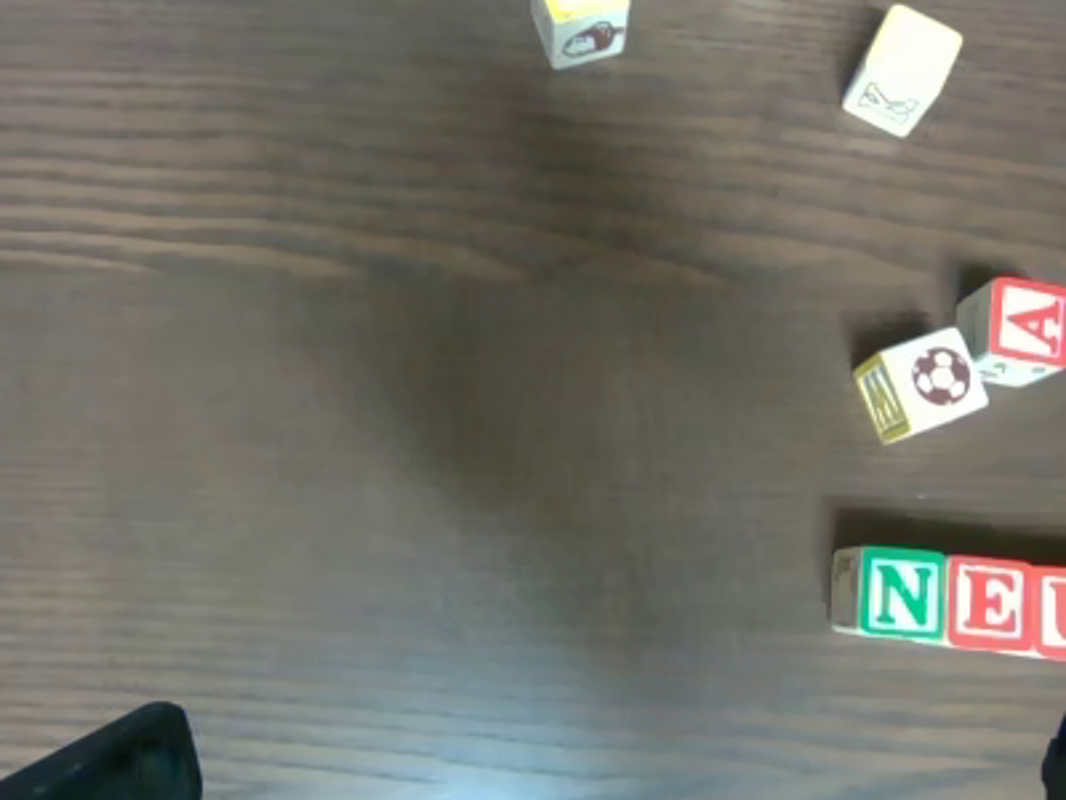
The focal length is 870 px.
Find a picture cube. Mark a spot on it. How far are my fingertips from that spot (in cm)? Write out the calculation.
Where the fingertips would meet: pixel (605, 756), depth ≈ 9.5 cm
Picture cube: pixel (920, 388), depth ≈ 29.7 cm
Forward = object depth - fingertip depth = 29.7 - 9.5 = 20.2 cm
Right of the fingertips ≈ 10.6 cm
Down from the fingertips ≈ -5.5 cm
Straight-line distance = √(forward² + right² + down²) = √(20.2² + 10.6² + (-5.5)²) = 23.5 cm
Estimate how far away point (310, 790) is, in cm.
29.0
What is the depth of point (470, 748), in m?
0.296
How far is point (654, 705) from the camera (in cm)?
30.3
